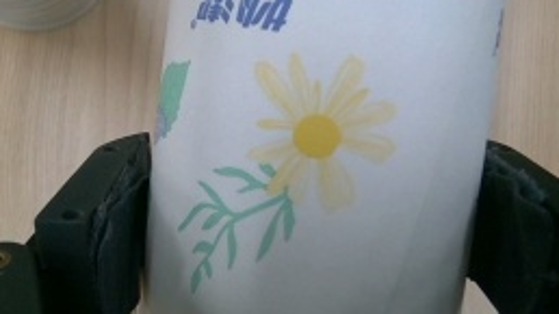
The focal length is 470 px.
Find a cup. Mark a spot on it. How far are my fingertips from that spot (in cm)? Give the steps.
Where the fingertips would meet: at (293, 187), depth ≈ 11.2 cm
Cup: at (319, 150), depth ≈ 6.2 cm
Forward = object depth - fingertip depth = 6.2 - 11.2 = -5.0 cm
Right of the fingertips ≈ -0.1 cm
Down from the fingertips ≈ -0.8 cm
Straight-line distance = √(forward² + right² + down²) = √((-5.0)² + (-0.1)² + (-0.8)²) = 5.1 cm
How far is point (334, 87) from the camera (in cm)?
6.1
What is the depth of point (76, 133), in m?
0.216
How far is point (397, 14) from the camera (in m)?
0.060
